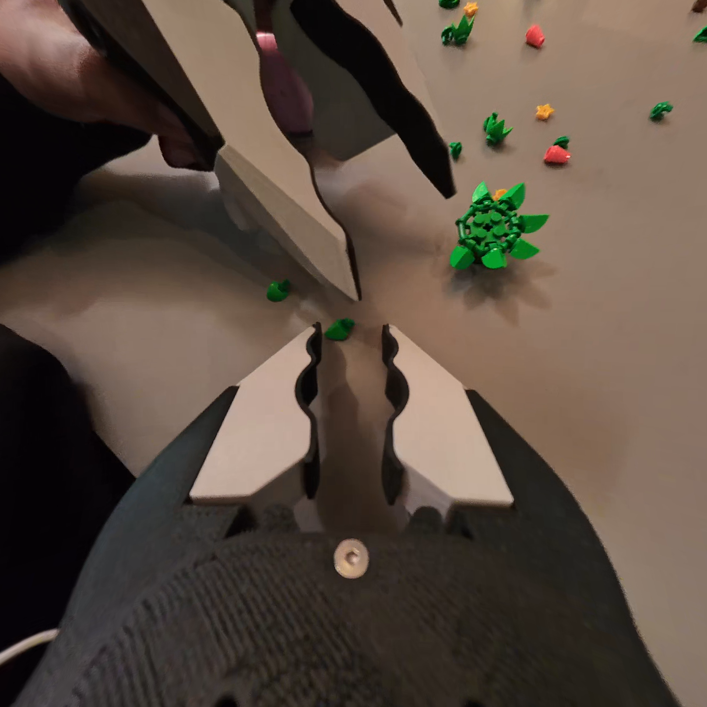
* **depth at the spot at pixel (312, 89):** 5.3 inches.
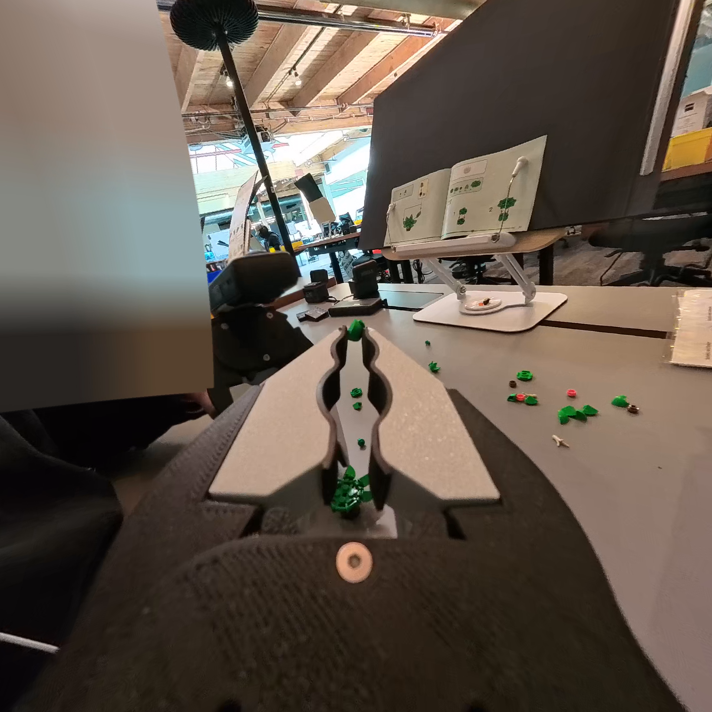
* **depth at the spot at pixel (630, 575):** 6.4 inches.
